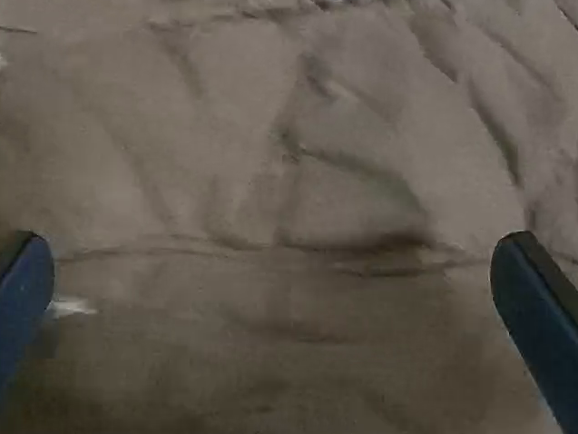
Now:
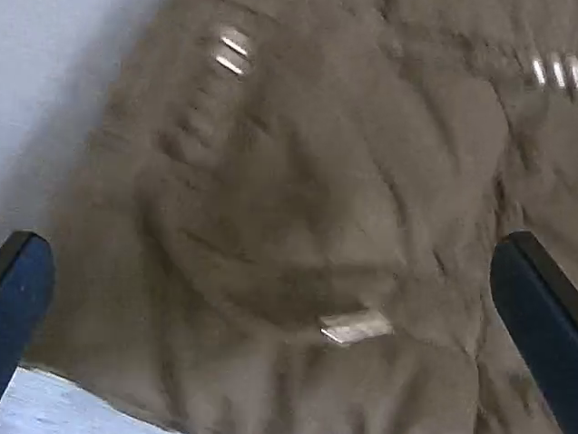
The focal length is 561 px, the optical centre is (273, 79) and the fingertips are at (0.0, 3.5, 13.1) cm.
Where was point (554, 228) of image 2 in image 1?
[358, 157]
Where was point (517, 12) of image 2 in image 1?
out of view
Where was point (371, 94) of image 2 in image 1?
[115, 73]
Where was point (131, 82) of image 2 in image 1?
out of view
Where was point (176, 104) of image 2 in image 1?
out of view
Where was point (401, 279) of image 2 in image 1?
[158, 256]
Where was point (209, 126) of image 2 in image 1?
out of view
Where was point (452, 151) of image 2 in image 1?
[207, 105]
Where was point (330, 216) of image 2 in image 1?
[70, 206]
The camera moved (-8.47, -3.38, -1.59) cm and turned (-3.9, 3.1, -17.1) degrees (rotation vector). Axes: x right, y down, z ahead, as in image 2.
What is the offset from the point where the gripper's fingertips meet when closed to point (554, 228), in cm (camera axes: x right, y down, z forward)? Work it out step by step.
Same point in image 1: (358, 157)
Lens distortion: too large to triangulate
Estimated depth ≈ 16.5 cm
Right of the camera ≈ 9.4 cm
Down from the camera ≈ 4.9 cm
From the fingertips = (right, down, depth) − fingertips = (9.4, 4.9, 16.5) − (0.0, 3.5, 13.1) = (9.4, 1.4, 3.4) cm
Would closing now pinch that exact spot? no
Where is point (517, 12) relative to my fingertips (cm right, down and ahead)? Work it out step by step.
Same point in image 1: out of view, so can't triangulate
Estimated depth ≈ 21.5 cm
Right of the camera ≈ 10.1 cm
Down from the camera ≈ -2.8 cm
From the fingertips = (right, down, depth) − fingertips = (10.1, -2.8, 21.5) − (0.0, 3.5, 13.1) = (10.1, -6.3, 8.4) cm
Would closing now pinch that exact spot? no
